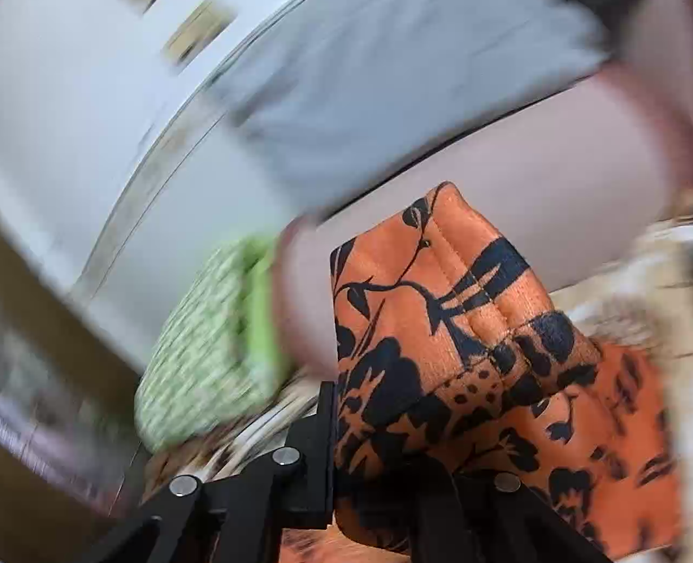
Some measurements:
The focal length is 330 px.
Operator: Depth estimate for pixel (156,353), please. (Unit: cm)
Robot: ~69.7 cm
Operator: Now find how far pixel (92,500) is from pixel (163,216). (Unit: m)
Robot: ~0.970 m
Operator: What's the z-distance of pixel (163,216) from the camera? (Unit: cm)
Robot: ~81.0 cm
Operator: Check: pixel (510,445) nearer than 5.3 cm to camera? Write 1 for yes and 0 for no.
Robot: 0
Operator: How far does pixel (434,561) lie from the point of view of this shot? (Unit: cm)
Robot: ~4.1 cm
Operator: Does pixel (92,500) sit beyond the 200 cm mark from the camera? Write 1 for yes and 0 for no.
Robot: 0
